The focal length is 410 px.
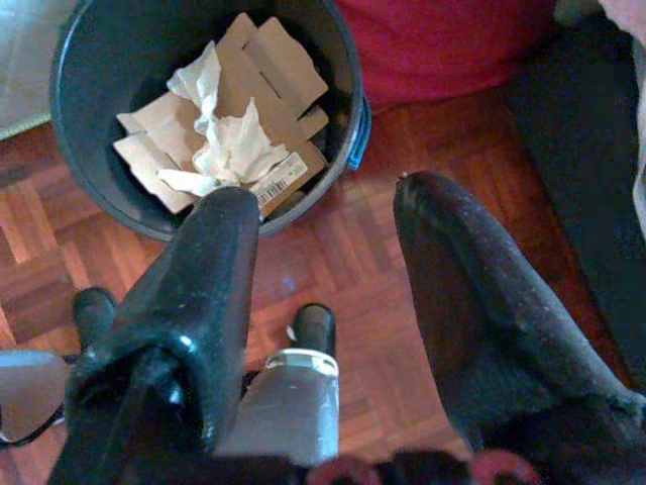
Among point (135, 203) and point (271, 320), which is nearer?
point (135, 203)

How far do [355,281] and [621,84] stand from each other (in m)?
0.413

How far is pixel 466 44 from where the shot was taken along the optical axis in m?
0.514

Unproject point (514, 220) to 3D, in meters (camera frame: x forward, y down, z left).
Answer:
(0.658, -0.028, -0.309)

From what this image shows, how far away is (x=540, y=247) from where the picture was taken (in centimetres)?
65.8

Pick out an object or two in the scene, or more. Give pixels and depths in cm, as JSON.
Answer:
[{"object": "bin", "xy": [202, 102], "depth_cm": 50.0}]

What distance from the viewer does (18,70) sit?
0.531 metres

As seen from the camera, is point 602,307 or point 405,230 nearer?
point 405,230

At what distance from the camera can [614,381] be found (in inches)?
2.43

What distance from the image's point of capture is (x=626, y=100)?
0.426 meters

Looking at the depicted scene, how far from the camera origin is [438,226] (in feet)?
0.242

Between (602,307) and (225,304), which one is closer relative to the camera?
(225,304)

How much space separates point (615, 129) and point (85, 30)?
56.6cm

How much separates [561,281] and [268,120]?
1.708ft

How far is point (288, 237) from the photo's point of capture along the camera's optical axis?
2.152 ft

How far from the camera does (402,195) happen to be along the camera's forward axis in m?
0.093

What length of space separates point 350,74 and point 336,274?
0.334 m

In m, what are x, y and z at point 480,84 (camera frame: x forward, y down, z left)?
(0.632, -0.238, -0.245)
